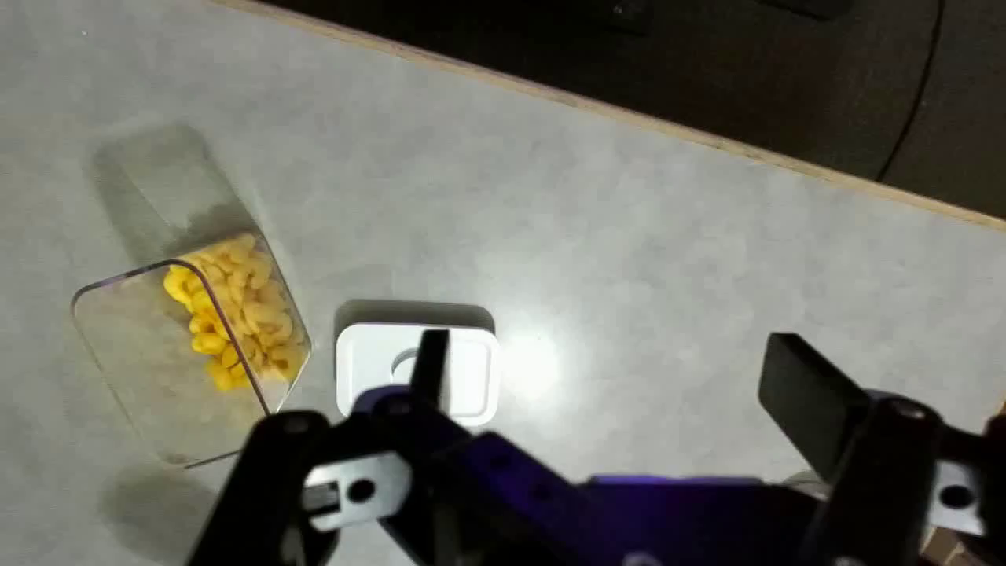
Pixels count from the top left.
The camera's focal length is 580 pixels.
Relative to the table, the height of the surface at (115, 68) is 0.0 centimeters.
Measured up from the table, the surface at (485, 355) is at 1.6 centimeters.
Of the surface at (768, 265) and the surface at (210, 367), the surface at (768, 265) is lower.
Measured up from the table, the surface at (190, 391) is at 2.6 centimeters.
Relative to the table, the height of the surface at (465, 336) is 2.2 centimeters.
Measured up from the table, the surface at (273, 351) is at 4.8 centimeters.
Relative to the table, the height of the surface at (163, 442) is 14.8 centimeters.
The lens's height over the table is 56.2 centimeters.
